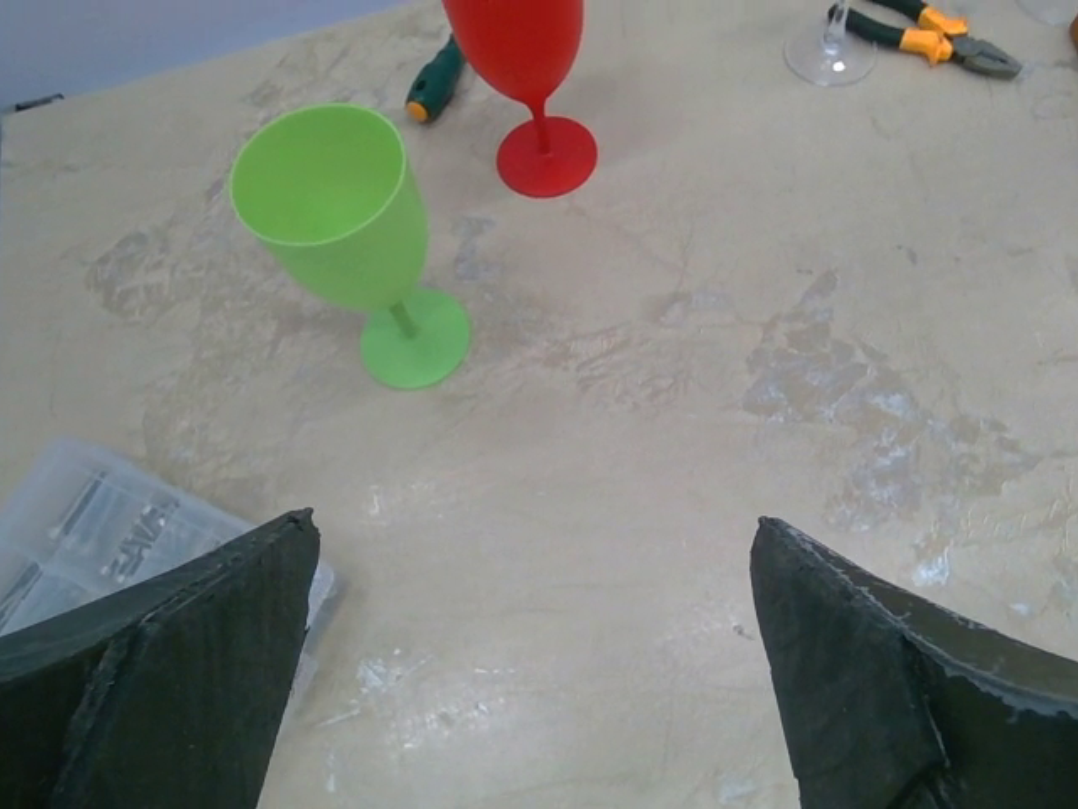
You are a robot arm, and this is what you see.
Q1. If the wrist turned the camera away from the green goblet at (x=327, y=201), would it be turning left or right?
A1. right

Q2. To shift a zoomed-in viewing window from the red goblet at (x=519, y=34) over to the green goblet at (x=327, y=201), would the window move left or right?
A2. left

